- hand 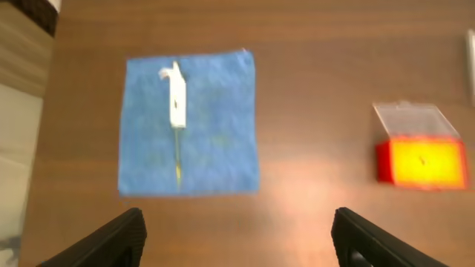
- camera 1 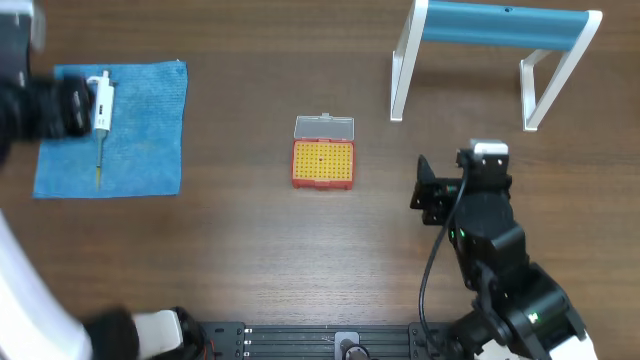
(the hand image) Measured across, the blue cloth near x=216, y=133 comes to 296 mm.
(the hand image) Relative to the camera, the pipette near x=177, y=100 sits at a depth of 511 mm.
